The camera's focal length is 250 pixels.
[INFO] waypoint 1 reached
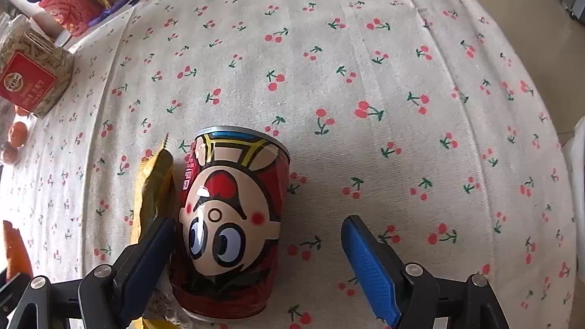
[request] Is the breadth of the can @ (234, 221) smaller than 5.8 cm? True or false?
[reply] True.
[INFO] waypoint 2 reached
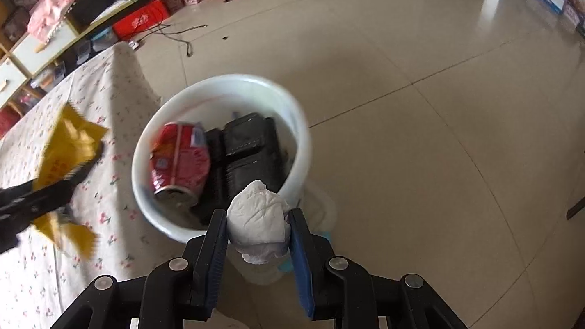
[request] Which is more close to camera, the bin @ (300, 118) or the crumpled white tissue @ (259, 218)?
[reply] The crumpled white tissue.
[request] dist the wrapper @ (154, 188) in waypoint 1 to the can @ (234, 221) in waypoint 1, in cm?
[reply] About 6.2 cm.
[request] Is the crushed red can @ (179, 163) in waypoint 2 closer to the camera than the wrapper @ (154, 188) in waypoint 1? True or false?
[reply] False.
